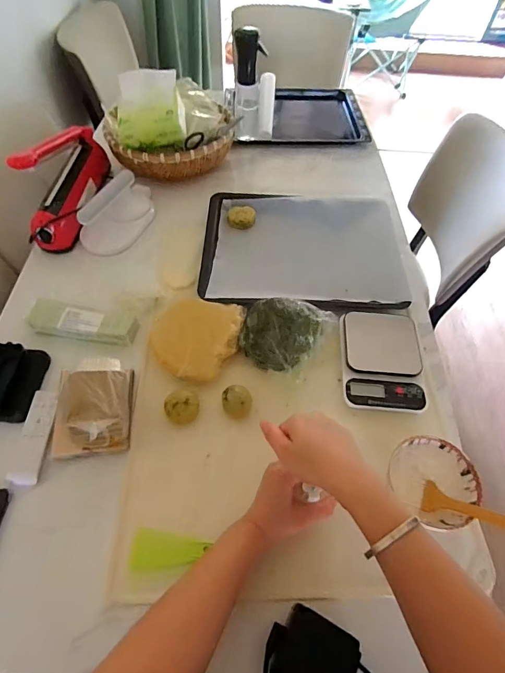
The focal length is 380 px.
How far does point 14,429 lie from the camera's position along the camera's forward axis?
0.555 meters

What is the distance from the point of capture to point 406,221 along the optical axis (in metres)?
1.450

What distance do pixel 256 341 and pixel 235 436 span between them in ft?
0.502

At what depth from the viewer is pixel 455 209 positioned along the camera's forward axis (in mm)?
1040

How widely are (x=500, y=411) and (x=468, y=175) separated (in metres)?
0.886

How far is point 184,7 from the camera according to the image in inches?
59.42

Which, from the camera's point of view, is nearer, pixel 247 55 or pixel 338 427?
pixel 338 427

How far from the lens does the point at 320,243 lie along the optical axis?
79.1cm

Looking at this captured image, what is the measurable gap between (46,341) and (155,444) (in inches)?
10.79

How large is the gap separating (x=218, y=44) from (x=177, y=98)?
1184 millimetres

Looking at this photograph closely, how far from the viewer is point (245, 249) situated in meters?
0.805

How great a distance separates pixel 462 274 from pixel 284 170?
0.518 metres

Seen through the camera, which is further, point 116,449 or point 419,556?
point 116,449

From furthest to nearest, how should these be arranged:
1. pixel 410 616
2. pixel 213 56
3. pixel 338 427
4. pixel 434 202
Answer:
pixel 213 56, pixel 434 202, pixel 338 427, pixel 410 616

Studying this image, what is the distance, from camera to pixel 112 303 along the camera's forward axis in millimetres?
710

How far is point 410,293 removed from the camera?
69.0cm

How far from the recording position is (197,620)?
1.165 ft

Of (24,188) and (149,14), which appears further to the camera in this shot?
(149,14)

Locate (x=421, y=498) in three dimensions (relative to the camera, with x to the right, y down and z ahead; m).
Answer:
(0.218, 0.209, 0.490)

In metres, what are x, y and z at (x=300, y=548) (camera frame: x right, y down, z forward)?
(0.061, 0.273, 0.488)

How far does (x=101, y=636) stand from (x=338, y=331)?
531mm

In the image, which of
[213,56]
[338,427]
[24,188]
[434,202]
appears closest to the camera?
[338,427]

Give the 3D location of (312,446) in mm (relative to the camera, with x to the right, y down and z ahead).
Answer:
(61, 113, 387)
